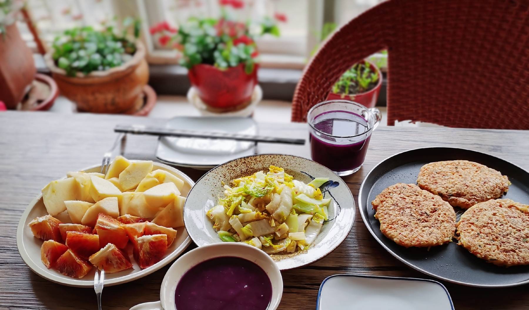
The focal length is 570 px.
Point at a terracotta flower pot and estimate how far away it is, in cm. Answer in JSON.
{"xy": [105, 84], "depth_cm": 122.0}
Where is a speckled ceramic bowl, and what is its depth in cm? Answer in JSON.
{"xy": [293, 168], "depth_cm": 64.4}
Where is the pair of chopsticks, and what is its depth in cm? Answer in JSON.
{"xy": [202, 134], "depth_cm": 72.0}
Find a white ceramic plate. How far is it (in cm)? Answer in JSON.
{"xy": [88, 280], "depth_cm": 55.1}
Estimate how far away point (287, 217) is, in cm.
58.2
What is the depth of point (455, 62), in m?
0.871
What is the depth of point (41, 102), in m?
1.307
